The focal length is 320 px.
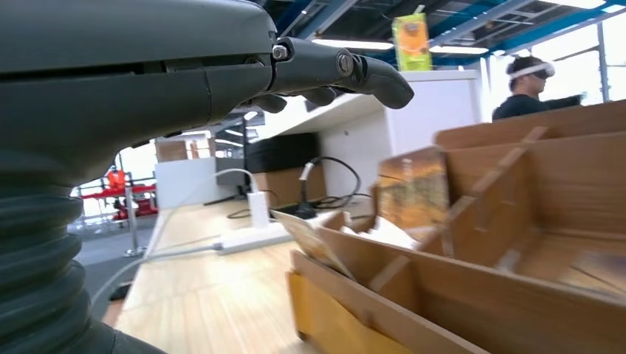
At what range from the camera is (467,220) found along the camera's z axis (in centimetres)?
15.9

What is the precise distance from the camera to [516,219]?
0.18m

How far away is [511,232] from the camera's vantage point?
0.578ft

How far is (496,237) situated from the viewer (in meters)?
0.17

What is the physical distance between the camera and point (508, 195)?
0.17m

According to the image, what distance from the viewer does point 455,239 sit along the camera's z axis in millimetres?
155

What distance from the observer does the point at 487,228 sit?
0.17m

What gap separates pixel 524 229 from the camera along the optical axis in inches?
7.18

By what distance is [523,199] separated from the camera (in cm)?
18.1

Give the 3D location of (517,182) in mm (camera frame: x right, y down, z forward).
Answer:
(113, 1, 177)

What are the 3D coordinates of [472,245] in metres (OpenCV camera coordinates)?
(0.080, 0.033, 0.161)
